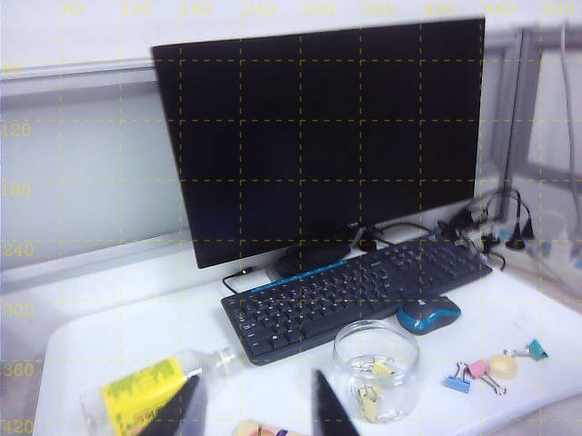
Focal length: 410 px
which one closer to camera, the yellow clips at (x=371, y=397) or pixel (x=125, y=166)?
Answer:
yellow clips at (x=371, y=397)
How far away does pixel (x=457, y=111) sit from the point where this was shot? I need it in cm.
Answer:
72.5
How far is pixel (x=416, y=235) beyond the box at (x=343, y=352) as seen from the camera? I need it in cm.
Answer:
34.0
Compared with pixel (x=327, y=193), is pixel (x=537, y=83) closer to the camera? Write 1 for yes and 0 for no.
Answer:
0
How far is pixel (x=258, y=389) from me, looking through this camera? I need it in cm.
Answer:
51.9
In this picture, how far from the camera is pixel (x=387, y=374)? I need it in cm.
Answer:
50.2
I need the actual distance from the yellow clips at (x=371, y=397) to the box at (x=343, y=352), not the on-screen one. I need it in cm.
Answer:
6.3
